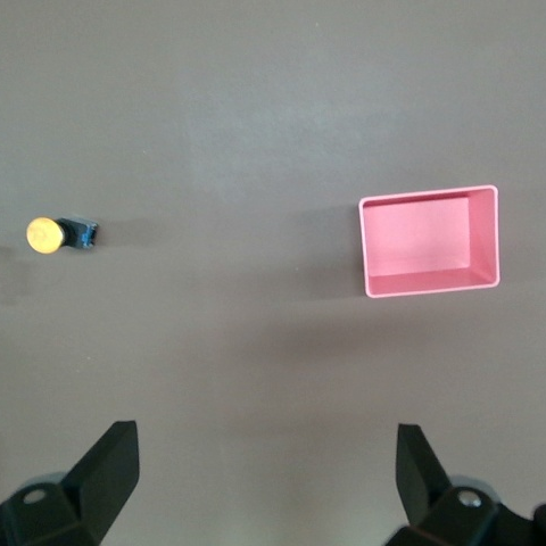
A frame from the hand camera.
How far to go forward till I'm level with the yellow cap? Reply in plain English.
I'd say 32.1 cm.
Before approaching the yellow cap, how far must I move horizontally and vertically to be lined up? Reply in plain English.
Go 26.2 cm to the left and 6.5 cm up.
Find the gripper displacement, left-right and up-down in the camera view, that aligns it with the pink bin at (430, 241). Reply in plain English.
17.2 cm to the right and 5.6 cm up to line up with the pink bin.
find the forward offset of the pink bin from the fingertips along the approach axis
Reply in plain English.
38.0 cm from the fingertips.
